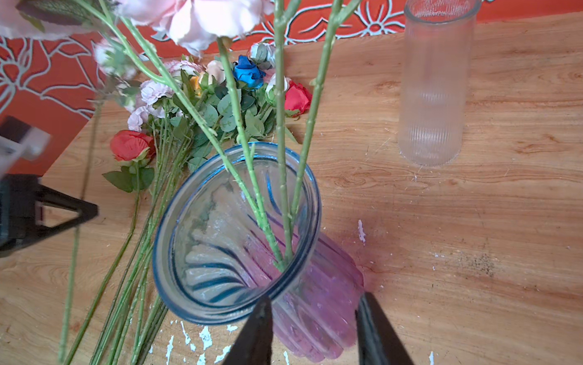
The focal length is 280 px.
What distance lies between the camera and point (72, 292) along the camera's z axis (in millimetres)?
479

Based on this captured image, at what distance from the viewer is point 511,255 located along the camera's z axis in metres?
0.291

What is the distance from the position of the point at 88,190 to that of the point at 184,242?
53.7 cm

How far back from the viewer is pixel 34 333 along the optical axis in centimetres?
46.3

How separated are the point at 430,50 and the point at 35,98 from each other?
86.9 centimetres

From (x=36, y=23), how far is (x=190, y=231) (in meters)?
0.129

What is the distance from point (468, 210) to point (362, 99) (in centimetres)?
24.3

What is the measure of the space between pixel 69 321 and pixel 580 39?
87.7cm

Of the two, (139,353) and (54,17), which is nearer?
(54,17)

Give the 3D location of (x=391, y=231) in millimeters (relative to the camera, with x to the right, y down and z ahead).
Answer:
(127, 57, 349)

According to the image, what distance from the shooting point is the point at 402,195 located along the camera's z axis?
1.200 ft

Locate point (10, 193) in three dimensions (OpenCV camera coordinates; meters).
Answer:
(-0.289, 0.008, 0.318)

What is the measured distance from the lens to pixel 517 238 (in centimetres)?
29.6

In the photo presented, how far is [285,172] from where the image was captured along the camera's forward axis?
0.168 metres

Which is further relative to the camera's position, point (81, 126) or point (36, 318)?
point (81, 126)

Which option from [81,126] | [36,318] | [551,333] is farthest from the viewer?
[81,126]

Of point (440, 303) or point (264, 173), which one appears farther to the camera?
point (440, 303)

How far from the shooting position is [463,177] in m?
0.347

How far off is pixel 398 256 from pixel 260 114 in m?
0.320

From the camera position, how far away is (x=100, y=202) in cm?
57.0

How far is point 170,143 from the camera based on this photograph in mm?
547

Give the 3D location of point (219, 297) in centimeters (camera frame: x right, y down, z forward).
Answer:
(-3.8, 5.7, 16.2)

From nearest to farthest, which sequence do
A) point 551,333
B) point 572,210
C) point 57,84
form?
point 551,333
point 572,210
point 57,84
